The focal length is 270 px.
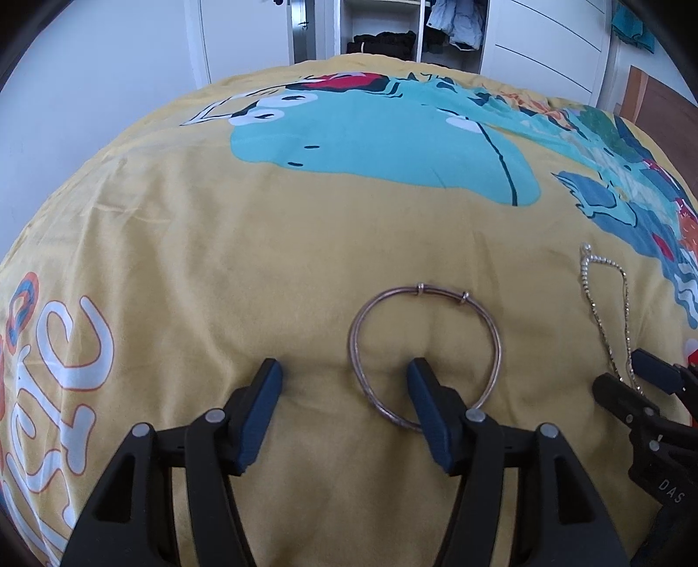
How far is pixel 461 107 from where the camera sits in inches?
12.04

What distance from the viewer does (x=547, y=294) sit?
4.73 inches

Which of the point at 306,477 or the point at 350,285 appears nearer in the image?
the point at 306,477

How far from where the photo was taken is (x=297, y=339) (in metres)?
0.110

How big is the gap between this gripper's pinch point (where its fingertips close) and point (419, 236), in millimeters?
78

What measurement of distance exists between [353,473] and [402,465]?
18 millimetres

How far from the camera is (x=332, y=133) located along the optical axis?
0.218 metres

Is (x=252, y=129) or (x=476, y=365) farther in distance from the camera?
(x=252, y=129)

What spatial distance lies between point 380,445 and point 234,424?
2.06 inches

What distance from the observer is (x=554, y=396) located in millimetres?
90

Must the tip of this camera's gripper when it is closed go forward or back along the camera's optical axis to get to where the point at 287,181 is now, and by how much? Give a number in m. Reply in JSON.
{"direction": "forward", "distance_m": 0.038}

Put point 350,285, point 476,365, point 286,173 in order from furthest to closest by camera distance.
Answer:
1. point 286,173
2. point 350,285
3. point 476,365

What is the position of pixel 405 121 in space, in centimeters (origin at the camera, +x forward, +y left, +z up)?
(24.8, -6.6, 19.3)

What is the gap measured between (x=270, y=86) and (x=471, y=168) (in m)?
0.461

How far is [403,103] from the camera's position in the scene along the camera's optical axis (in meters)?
0.293

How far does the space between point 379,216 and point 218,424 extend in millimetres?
129

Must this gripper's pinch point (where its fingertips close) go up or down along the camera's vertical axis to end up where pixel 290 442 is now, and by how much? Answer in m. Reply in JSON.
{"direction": "down", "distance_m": 0.020}

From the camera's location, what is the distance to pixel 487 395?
9.6 cm

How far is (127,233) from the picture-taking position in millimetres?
143

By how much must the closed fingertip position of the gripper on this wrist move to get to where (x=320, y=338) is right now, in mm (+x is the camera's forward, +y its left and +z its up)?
(-20, 10, 17)

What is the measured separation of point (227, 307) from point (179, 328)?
27 mm

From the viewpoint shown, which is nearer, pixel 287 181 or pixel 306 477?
pixel 306 477

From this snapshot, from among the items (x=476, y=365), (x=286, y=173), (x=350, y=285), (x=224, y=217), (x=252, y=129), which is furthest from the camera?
(x=252, y=129)

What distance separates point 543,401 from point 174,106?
77.6cm

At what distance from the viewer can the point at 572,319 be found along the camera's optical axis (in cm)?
11.1

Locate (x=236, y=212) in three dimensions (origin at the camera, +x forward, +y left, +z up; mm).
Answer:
(152, 68, 51)

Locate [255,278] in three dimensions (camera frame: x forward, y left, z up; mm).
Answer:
(125, 44, 8)
